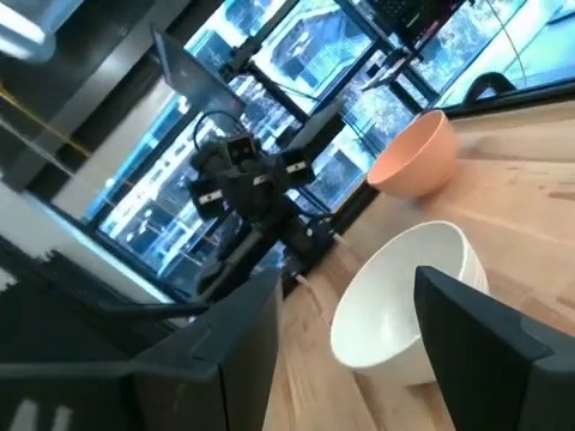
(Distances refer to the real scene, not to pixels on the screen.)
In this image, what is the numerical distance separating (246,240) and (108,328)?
0.573 meters

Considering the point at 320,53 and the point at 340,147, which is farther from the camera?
the point at 320,53

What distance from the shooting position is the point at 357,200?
0.798m

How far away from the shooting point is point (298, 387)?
49.6cm

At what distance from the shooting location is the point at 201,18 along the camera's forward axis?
133.13 inches

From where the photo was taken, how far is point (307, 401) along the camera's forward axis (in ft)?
1.504

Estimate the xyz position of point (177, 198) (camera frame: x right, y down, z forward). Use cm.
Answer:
(-100.7, -16.0, 368.7)

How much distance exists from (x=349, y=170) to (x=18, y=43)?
2.394m

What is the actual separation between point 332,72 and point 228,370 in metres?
3.916

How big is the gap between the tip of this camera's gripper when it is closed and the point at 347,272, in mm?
523

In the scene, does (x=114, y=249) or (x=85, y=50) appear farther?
(x=114, y=249)

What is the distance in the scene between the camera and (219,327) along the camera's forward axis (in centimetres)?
7.1

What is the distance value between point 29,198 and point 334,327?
151.44 inches

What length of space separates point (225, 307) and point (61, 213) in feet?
13.151

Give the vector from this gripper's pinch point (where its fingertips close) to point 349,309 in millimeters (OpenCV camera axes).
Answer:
(43, 74, 271)

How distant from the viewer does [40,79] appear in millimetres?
3243

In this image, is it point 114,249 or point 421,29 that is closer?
point 421,29

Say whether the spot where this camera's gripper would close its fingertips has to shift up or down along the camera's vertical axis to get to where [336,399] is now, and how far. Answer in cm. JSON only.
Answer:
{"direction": "down", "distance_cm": 17.9}

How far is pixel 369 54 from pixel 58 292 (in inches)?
141.27

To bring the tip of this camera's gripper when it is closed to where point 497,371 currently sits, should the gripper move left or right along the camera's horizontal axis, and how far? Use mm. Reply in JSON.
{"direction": "right", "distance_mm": 18}

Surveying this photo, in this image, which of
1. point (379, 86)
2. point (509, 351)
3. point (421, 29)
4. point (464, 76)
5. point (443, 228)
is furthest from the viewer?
point (464, 76)

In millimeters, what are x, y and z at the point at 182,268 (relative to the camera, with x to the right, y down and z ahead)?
(-989, 508, 3780)

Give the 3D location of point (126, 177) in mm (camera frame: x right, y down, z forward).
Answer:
(-1439, -338, 3597)

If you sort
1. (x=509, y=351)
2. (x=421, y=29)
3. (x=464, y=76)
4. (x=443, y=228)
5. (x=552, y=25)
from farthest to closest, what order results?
(x=464, y=76) > (x=552, y=25) > (x=421, y=29) > (x=443, y=228) > (x=509, y=351)

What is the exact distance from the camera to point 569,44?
8.560 ft

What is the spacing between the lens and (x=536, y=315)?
0.931 ft

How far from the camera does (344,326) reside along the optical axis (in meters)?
0.365
